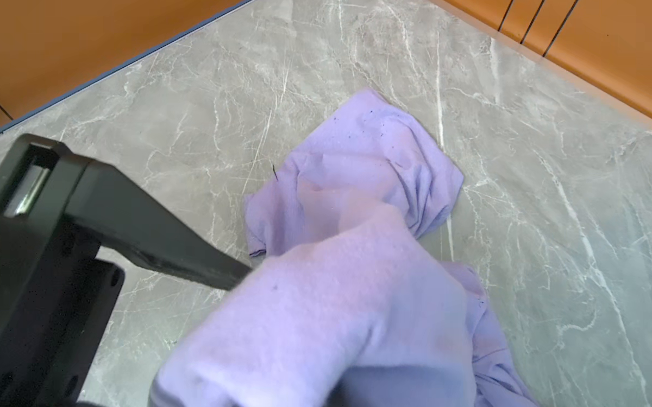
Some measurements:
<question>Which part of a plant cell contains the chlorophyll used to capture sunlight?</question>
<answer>The chloroplast</answer>
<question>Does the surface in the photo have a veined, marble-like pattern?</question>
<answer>Yes, the grey surface is covered in pale, marble-like veins.</answer>
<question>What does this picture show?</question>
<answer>It shows a black gripper beside a rumpled lavender cloth on a grey marble-patterned surface with orange edges behind it.</answer>
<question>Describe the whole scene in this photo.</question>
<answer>A crumpled light purple cloth lies on a grey surface with pale marble-like veins. A black gripper part reaches in from the left, touching or close to the cloth. Orange panels with dark lines border the surface in the upper corners.</answer>
<question>How much distance separates the camera from the cloth near x=349, y=311?</question>
<answer>Close to 8.7 cm.</answer>
<question>Estimate how far pixel x=125, y=249 lies from the cloth near x=349, y=311 in the physical scene.</question>
<answer>Around 8.0 cm.</answer>
